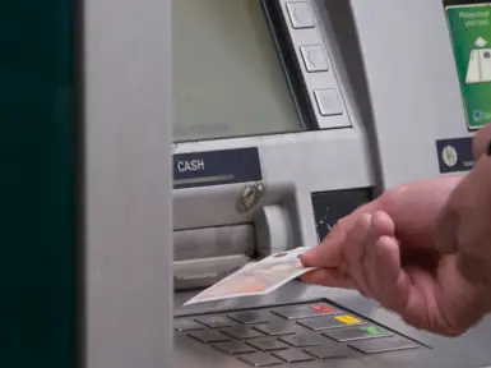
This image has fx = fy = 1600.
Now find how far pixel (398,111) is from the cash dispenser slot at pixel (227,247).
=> Straight line: 14.9 centimetres.
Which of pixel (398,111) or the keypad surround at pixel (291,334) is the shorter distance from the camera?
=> the keypad surround at pixel (291,334)
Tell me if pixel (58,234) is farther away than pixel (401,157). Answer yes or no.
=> No
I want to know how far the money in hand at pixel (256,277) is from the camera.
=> I'd say 88.3 centimetres.
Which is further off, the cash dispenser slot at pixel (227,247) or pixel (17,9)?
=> I'd go with the cash dispenser slot at pixel (227,247).
